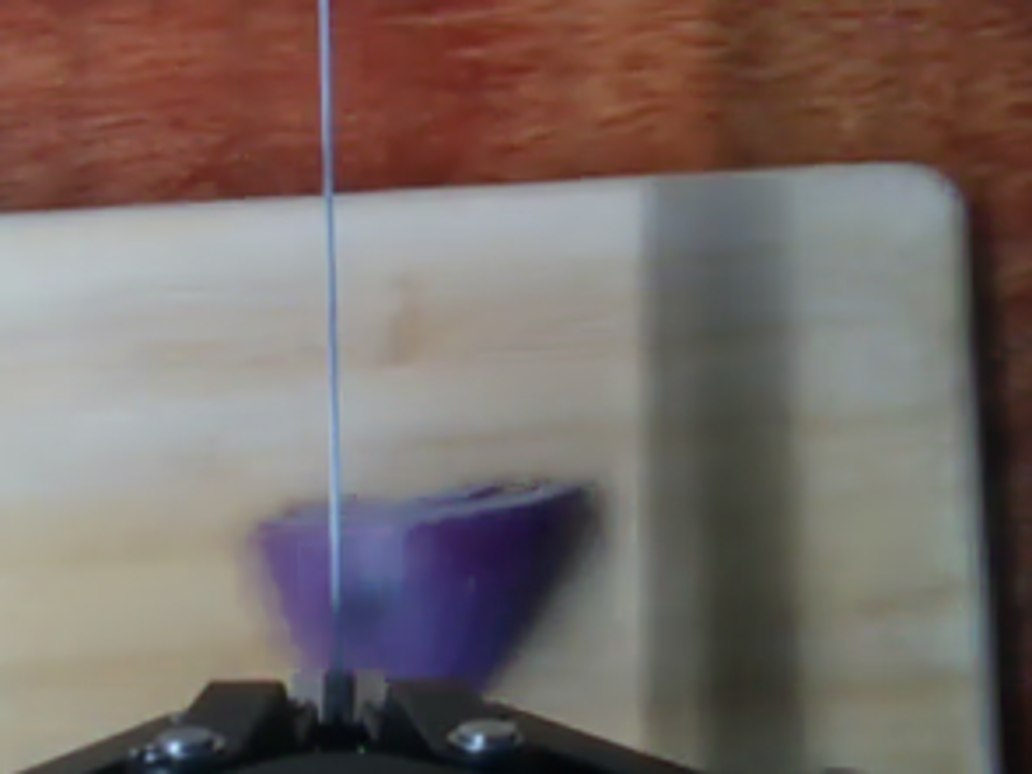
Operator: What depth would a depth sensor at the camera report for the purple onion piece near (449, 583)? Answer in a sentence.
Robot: It's roughly 34.0 centimeters from the lens.
